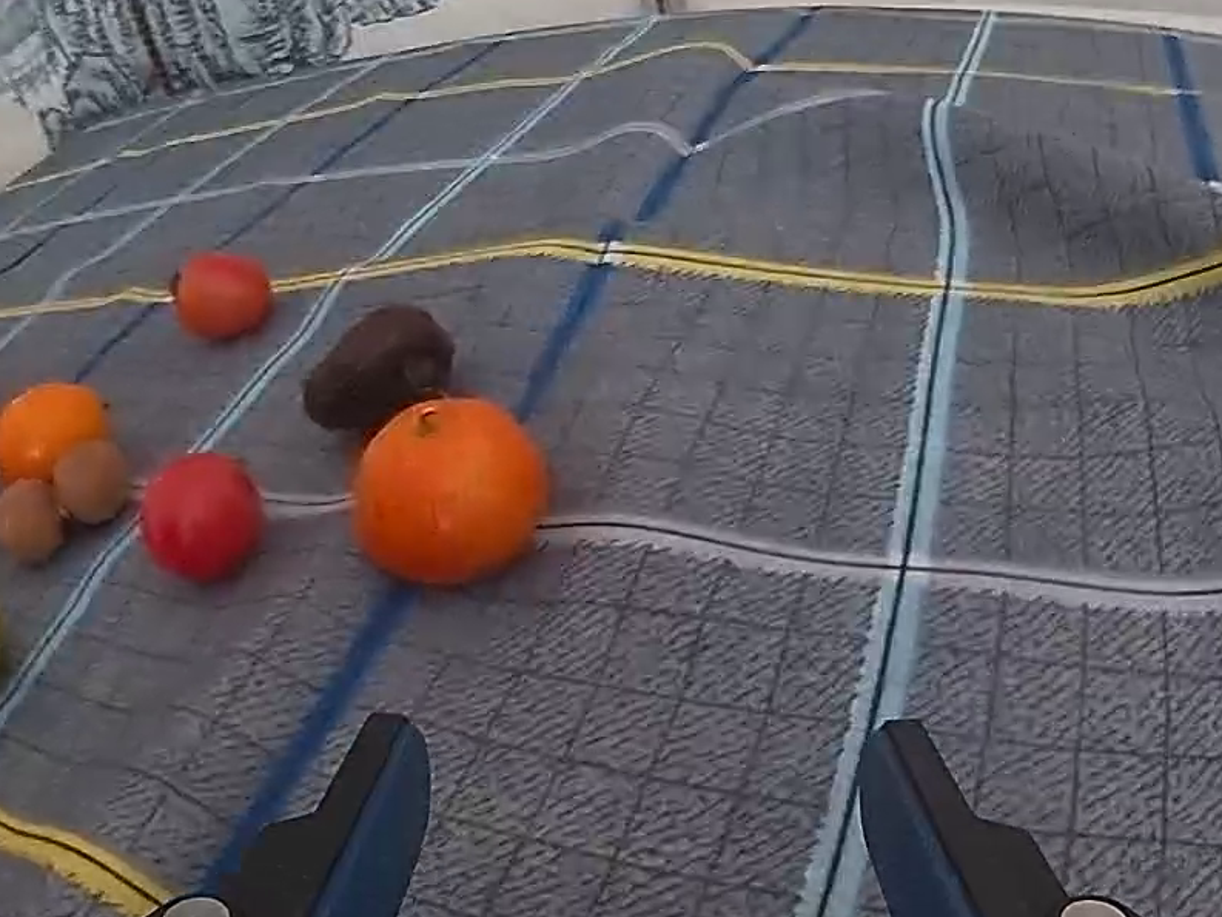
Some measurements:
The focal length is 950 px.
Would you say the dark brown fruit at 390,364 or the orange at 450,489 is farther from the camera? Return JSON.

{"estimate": "dark brown fruit"}

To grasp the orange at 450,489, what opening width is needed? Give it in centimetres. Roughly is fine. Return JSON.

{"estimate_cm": 4}

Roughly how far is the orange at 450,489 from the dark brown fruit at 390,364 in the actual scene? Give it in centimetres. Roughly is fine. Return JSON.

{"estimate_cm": 6}

